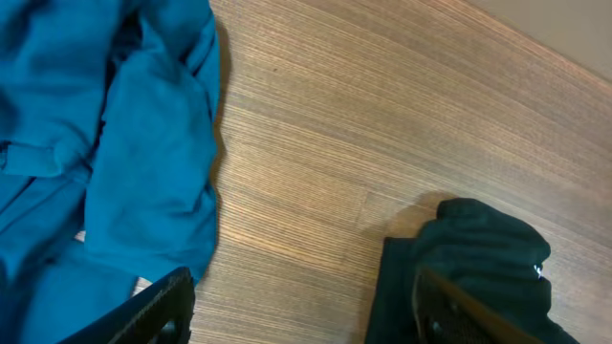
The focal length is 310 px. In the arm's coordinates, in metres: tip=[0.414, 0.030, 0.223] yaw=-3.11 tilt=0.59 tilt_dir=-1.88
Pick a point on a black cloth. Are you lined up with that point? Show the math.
Black cloth: at (476, 245)
Going straight down, the gripper lands at: (255, 224)
Gap right in the picture ≈ 0.238 m
Gap up in the picture ≈ -0.021 m
Picture right, in the arm's axes = (cos(yaw), sin(yaw)) = (cos(-3.11), sin(-3.11)) = (-1.000, -0.032)
Picture up, in the arm's axes = (-sin(yaw), cos(yaw)) = (0.032, -1.000)
Move = gap right * picture right + gap up * picture up = 0.238 * (-1.000, -0.032) + (-0.021) * (0.032, -1.000) = (-0.239, 0.013) m
Target = tip + move = (0.414, 0.030) + (-0.239, 0.013) = (0.175, 0.043) m
Distance to move = sqrt((-0.239)^2 + 0.013^2) = 0.239 m
Lined up (within 0.02 m)? 0.239 >= 0.02, so no
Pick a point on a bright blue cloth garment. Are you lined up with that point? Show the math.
Bright blue cloth garment: at (109, 61)
Going straight down, the gripper lands at: (255, 224)
Gap right in the picture ≈ -0.125 m
Gap up in the picture ≈ 0.135 m
Picture right, in the arm's axes = (cos(yaw), sin(yaw)) = (cos(-3.11), sin(-3.11)) = (-1.000, -0.032)
Picture up, in the arm's axes = (-sin(yaw), cos(yaw)) = (0.032, -1.000)
Move = gap right * picture right + gap up * picture up = -0.125 * (-1.000, -0.032) + 0.135 * (0.032, -1.000) = (0.129, -0.131) m
Target = tip + move = (0.414, 0.030) + (0.129, -0.131) = (0.543, -0.101) m
Distance to move = sqrt(0.129^2 + (-0.131)^2) = 0.184 m
Lined up (within 0.02 m)? 0.184 >= 0.02, so no
